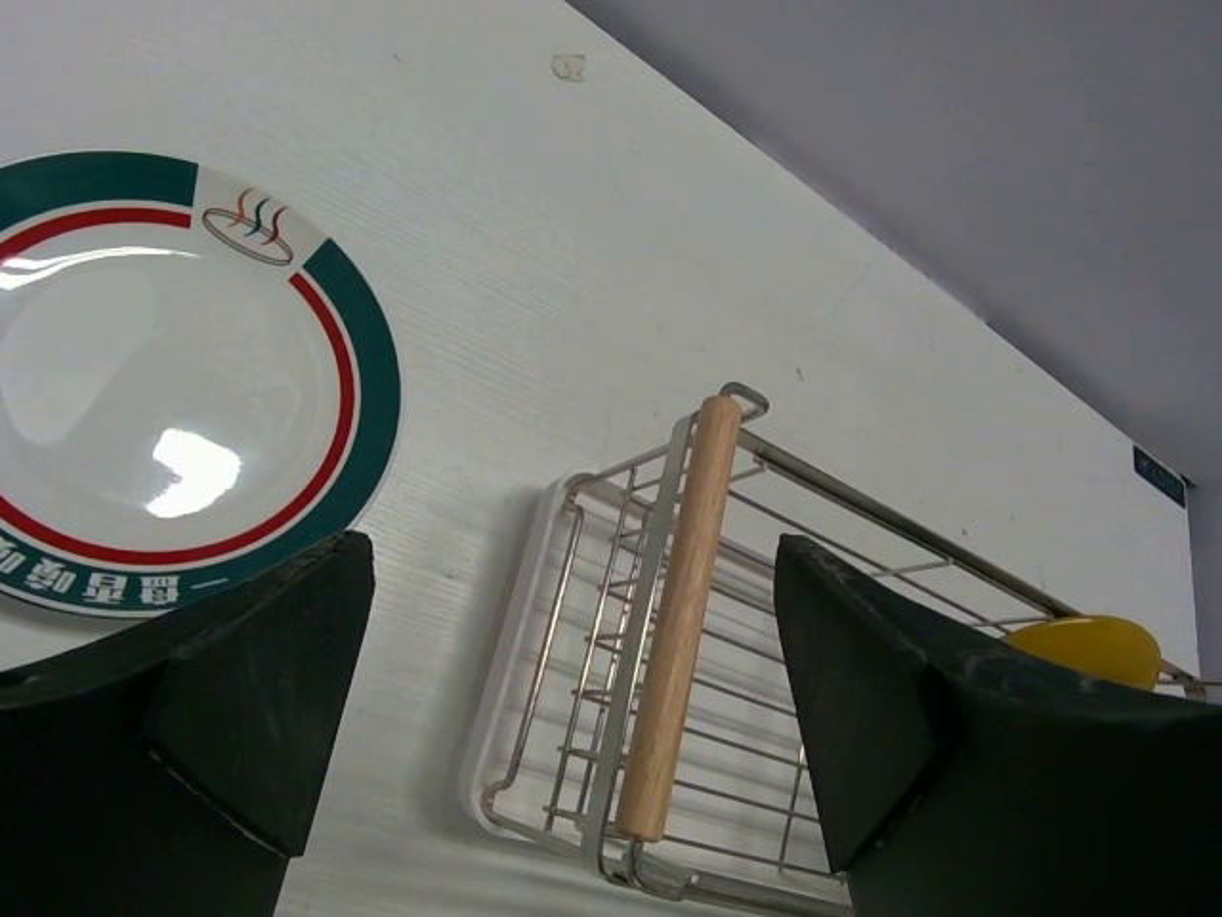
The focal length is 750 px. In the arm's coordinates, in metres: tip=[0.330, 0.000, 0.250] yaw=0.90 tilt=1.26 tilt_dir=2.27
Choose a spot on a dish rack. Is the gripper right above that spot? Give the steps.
Dish rack: pixel (634, 746)
Where the gripper would land: (312, 636)
Error right in the image ≈ 0.059 m
Error up in the image ≈ -0.041 m
Image right, in the arm's axes = (cos(yaw), sin(yaw)) = (cos(0.90), sin(0.90)) = (0.622, 0.783)
Image up, in the arm's axes = (-sin(yaw), cos(yaw)) = (-0.783, 0.622)
Move = error right × image right + error up × image up = 0.059 × (0.622, 0.783) + (-0.041) × (-0.783, 0.622) = (0.069, 0.021) m
Target = tip + move = (0.330, 0.000) + (0.069, 0.021) = (0.399, 0.021) m
Distance to move = √(0.069² + 0.021²) = 0.072 m
Lined up (within 0.02 m)? 0.072 ≥ 0.02, so no
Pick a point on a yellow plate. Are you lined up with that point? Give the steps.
Yellow plate: pixel (1096, 644)
Where the gripper would land: (312, 636)
Error right in the image ≈ 0.378 m
Error up in the image ≈ 0.004 m
Image right, in the arm's axes = (cos(yaw), sin(yaw)) = (cos(0.90), sin(0.90)) = (0.622, 0.783)
Image up, in the arm's axes = (-sin(yaw), cos(yaw)) = (-0.783, 0.622)
Move = error right × image right + error up × image up = 0.378 × (0.622, 0.783) + 0.004 × (-0.783, 0.622) = (0.232, 0.298) m
Target = tip + move = (0.330, 0.000) + (0.232, 0.298) = (0.562, 0.298) m
Distance to move = √(0.232² + 0.298²) = 0.378 m
Lined up (within 0.02 m)? 0.378 ≥ 0.02, so no
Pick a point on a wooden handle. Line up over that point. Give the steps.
Wooden handle: pixel (697, 533)
Where the gripper would land: (312, 636)
Error right in the image ≈ 0.080 m
Error up in the image ≈ 0.024 m
Image right, in the arm's axes = (cos(yaw), sin(yaw)) = (cos(0.90), sin(0.90)) = (0.622, 0.783)
Image up, in the arm's axes = (-sin(yaw), cos(yaw)) = (-0.783, 0.622)
Move = error right × image right + error up × image up = 0.080 × (0.622, 0.783) + 0.024 × (-0.783, 0.622) = (0.031, 0.078) m
Target = tip + move = (0.330, 0.000) + (0.031, 0.078) = (0.361, 0.078) m
Distance to move = √(0.031² + 0.078²) = 0.084 m
Already lined up (within 0.02 m)? 0.084 ≥ 0.02, so no
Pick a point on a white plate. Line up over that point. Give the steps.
White plate: pixel (197, 348)
Where the gripper would land: (312, 636)
Error right in the image ≈ -0.067 m
Error up in the image ≈ 0.122 m
Image right, in the arm's axes = (cos(yaw), sin(yaw)) = (cos(0.90), sin(0.90)) = (0.622, 0.783)
Image up, in the arm's axes = (-sin(yaw), cos(yaw)) = (-0.783, 0.622)
Move = error right × image right + error up × image up = -0.067 × (0.622, 0.783) + 0.122 × (-0.783, 0.622) = (-0.137, 0.023) m
Target = tip + move = (0.330, 0.000) + (-0.137, 0.023) = (0.193, 0.023) m
Distance to move = √((-0.137)² + 0.023²) = 0.139 m
Already lined up (within 0.02 m)? 0.139 ≥ 0.02, so no
